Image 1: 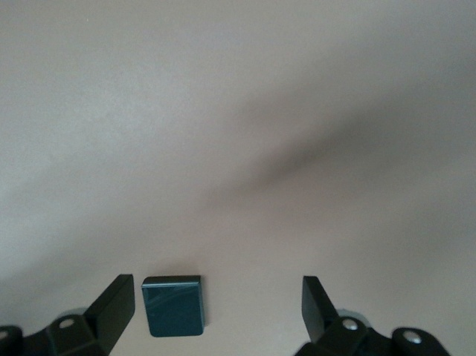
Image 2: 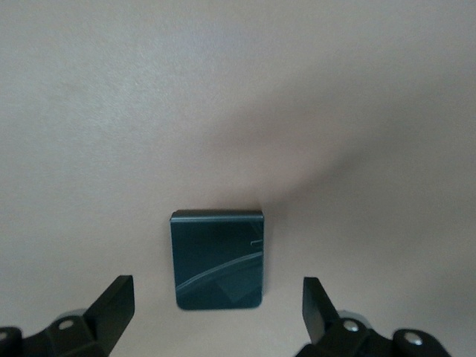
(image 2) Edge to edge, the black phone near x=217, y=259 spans 70 mm.
